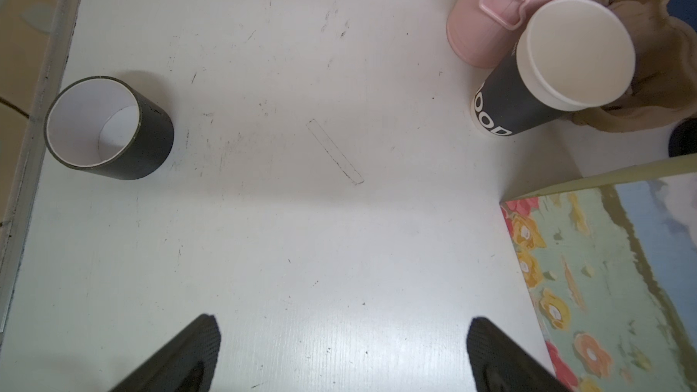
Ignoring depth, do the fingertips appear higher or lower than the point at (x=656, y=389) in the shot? higher
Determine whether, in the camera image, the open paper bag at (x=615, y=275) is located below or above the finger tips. above
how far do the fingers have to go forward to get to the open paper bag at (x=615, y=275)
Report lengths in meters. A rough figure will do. roughly 0.08 meters
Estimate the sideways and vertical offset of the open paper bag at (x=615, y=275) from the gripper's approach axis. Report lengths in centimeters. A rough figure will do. right 20 centimeters and down 5 centimeters
